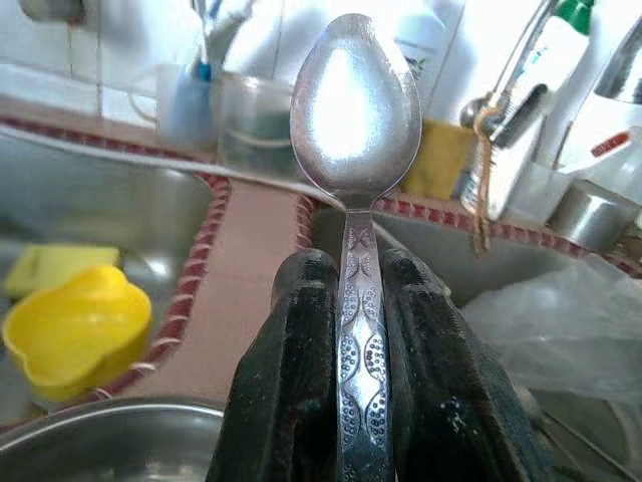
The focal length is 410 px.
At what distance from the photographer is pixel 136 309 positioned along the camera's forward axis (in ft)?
1.145

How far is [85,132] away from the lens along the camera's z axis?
0.417m

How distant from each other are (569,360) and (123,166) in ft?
1.630

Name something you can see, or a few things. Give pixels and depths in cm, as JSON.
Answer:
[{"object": "yellow cup", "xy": [76, 327], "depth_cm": 33.2}, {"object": "metal spoon", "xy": [353, 110], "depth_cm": 11.5}]

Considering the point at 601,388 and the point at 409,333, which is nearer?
the point at 409,333

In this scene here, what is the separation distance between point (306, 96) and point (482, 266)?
43.3cm

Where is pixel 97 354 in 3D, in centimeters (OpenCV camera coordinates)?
(-16.9, 8.8, 30.0)

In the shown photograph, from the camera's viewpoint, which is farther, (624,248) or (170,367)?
(624,248)

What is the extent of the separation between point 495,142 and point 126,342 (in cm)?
40.2

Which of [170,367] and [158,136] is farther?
[158,136]

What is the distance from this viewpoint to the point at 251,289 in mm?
259

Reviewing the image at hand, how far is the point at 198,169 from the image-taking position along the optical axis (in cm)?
40.1

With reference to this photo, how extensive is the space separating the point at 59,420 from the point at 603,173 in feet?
1.899

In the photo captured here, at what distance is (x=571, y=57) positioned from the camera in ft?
1.330

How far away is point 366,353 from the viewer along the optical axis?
0.071 meters

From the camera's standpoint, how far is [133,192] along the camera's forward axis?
0.418m

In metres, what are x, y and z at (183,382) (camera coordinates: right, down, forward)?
(-0.065, 0.067, 0.185)

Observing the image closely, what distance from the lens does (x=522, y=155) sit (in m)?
0.452
